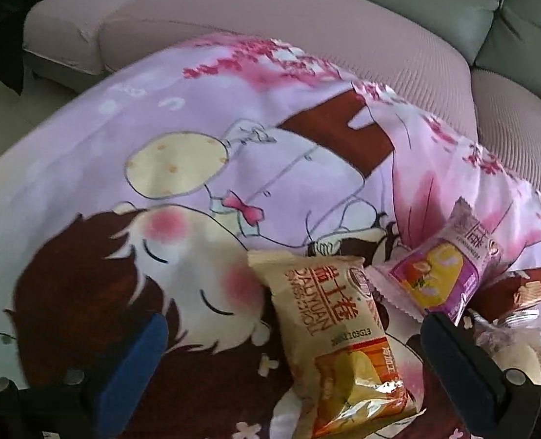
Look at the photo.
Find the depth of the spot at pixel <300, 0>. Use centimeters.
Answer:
51.2 cm
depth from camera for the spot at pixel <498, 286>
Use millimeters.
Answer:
141 mm
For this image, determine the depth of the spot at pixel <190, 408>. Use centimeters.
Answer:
11.6 cm
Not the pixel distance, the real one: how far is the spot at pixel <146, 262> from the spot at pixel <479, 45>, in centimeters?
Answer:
95.7 cm
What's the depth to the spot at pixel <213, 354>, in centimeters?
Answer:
13.4 cm
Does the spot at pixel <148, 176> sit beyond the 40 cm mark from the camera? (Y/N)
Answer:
N
